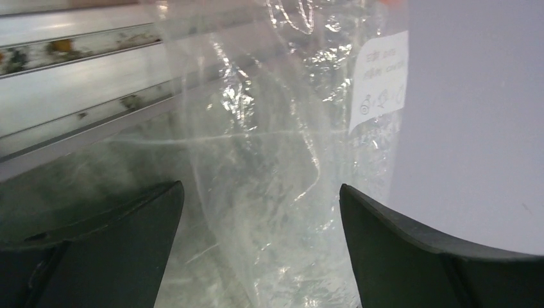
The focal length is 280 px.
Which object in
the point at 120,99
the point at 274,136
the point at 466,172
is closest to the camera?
the point at 120,99

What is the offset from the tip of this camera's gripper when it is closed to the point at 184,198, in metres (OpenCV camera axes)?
(-0.043, 0.007, 0.006)

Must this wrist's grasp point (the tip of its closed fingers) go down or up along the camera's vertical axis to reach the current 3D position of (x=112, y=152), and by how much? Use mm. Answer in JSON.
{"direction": "up", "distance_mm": 19}

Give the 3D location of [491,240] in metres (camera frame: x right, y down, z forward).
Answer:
(0.334, 0.129, 0.416)

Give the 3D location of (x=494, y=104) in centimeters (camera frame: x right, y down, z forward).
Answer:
(27.6, -6.3, 33.7)

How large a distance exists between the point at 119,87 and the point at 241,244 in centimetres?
14.1

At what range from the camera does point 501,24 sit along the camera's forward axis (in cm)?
30.1

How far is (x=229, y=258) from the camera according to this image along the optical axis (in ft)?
0.672

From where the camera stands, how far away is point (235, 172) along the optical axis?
190mm

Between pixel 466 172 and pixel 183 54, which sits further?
pixel 466 172

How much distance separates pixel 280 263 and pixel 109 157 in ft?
0.669

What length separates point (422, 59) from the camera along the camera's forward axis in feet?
1.187

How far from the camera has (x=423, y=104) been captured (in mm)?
385

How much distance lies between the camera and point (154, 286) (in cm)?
11.5

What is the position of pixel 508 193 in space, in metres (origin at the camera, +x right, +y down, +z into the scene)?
(0.324, 0.051, 0.374)

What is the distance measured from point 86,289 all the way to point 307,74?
0.215 metres

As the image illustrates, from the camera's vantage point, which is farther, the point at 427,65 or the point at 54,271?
the point at 427,65

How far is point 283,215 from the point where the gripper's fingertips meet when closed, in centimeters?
11.7

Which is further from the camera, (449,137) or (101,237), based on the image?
(449,137)

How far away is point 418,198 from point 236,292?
1.182ft

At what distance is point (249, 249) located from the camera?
0.734 ft

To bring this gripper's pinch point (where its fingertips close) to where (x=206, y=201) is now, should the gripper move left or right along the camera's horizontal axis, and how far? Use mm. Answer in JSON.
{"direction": "left", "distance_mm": 34}

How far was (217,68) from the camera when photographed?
16.4cm

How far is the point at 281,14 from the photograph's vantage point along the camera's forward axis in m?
0.210

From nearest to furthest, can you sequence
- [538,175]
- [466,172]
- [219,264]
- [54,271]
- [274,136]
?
[54,271] < [219,264] < [274,136] < [538,175] < [466,172]

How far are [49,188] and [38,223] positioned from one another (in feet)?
0.045

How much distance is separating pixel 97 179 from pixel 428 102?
1.316 ft
